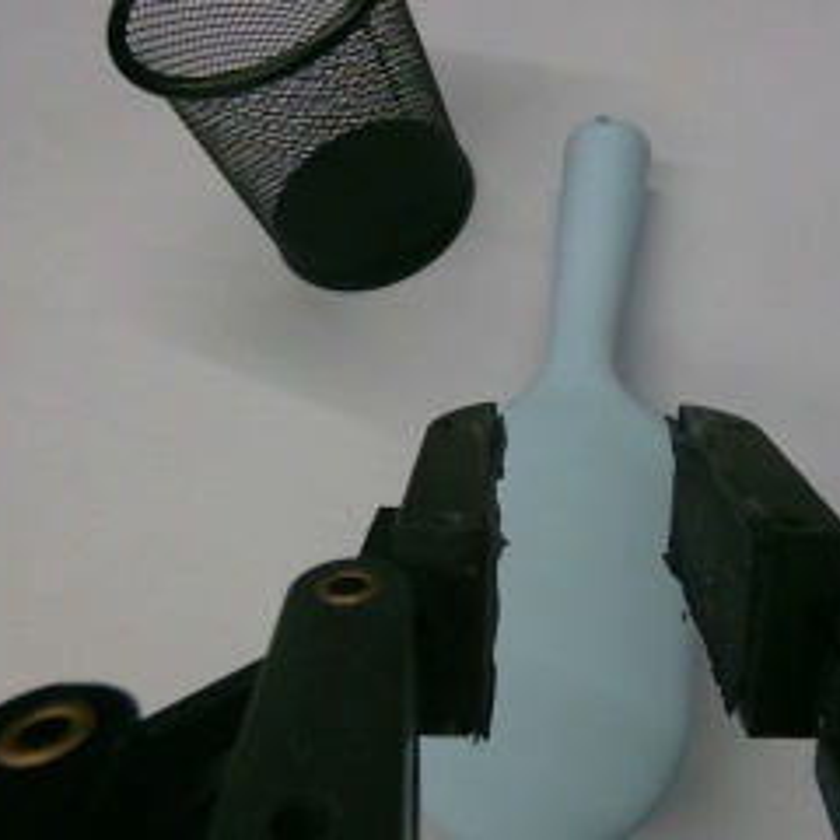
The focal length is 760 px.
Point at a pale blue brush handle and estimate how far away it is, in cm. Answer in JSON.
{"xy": [603, 176], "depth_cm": 24.6}
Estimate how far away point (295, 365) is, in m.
0.277
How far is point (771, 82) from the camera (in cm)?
29.0
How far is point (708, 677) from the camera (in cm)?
20.2
